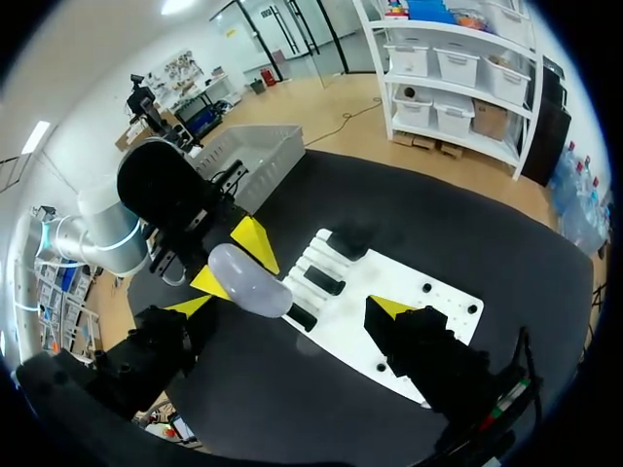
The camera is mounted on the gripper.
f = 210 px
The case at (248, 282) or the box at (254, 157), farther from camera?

the box

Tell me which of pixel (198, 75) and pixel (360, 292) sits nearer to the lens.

pixel (360, 292)

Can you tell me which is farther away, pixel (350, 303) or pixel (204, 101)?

pixel (204, 101)

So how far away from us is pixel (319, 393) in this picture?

21.1 cm

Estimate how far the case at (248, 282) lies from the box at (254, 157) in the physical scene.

55.3 cm

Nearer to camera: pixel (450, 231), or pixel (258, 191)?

pixel (450, 231)

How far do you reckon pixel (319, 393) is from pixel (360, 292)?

15.8 cm

